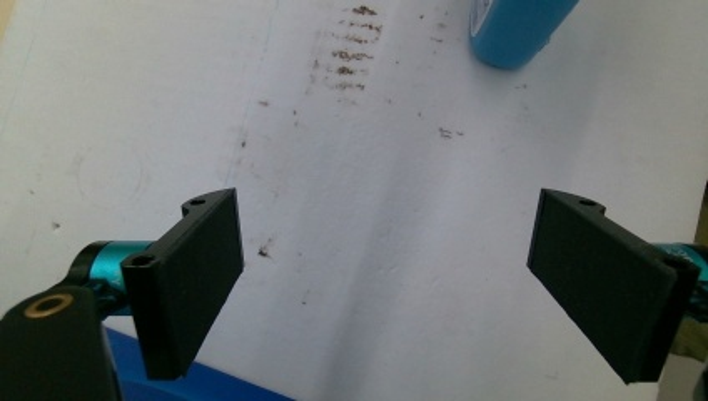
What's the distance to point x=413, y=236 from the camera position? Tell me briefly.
Depth: 237 mm.

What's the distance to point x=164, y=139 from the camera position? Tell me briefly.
Depth: 258 mm.

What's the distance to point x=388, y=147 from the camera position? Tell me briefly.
Depth: 242 mm.

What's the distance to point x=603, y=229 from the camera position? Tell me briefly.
Depth: 76 mm.

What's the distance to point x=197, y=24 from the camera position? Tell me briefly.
Depth: 262 mm.

